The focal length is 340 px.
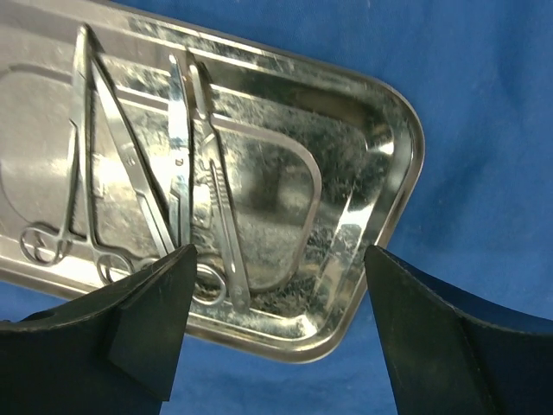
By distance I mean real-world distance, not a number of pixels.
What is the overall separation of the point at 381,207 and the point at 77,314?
12.9 centimetres

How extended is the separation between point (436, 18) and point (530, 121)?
0.058m

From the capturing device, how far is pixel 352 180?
16.0cm

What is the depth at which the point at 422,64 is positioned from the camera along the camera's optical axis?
0.135 m

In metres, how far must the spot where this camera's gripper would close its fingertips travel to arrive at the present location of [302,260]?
0.036

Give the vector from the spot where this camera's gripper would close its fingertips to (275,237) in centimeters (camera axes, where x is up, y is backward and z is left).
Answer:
(0.5, -2.9, 0.3)

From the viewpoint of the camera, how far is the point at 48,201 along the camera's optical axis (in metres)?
0.186

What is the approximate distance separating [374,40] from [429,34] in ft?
0.068

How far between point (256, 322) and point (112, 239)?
95 millimetres

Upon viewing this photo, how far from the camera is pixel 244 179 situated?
0.166 m

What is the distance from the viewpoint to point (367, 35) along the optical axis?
13.3cm

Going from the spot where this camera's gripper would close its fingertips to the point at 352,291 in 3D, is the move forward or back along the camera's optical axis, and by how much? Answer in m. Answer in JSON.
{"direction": "forward", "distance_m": 0.033}

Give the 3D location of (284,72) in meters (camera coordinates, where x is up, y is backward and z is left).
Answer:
(0.059, -0.141, -0.001)

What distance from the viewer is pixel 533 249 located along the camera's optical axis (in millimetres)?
162

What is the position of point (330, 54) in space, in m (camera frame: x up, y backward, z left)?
(0.064, -0.137, -0.019)

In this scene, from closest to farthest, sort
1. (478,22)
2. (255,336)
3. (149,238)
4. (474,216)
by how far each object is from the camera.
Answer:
(478,22), (474,216), (149,238), (255,336)

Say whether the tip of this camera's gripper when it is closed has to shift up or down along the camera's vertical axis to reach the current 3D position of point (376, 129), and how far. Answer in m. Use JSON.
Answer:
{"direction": "up", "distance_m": 0.054}

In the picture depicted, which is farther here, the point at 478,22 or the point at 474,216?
the point at 474,216

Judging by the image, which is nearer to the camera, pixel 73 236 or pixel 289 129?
pixel 289 129

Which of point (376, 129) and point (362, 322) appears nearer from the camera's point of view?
point (376, 129)

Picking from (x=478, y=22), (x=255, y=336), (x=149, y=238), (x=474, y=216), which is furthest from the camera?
(x=255, y=336)

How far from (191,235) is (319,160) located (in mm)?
80

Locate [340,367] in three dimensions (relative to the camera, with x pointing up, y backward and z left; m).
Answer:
(-0.096, -0.209, -0.035)

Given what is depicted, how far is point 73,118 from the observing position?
16.4cm

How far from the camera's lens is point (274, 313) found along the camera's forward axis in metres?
0.200

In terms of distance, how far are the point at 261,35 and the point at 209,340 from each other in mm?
170

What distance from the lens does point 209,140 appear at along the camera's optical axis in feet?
0.523
